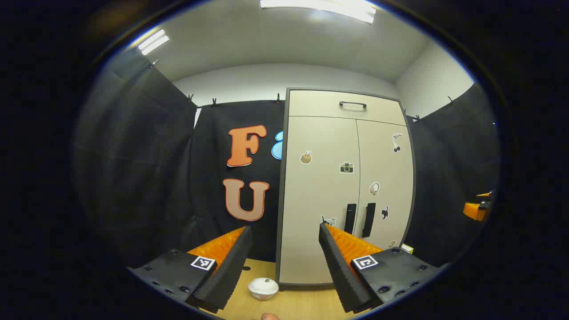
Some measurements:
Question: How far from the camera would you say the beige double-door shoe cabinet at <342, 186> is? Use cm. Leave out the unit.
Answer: 43.9

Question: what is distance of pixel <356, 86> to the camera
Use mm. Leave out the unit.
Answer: 1723

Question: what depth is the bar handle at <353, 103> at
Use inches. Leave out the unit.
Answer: 19.3

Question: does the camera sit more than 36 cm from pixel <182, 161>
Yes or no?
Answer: yes

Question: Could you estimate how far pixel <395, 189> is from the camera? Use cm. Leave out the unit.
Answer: 39.9

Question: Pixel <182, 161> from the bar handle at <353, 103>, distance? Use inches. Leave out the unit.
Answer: 41.2

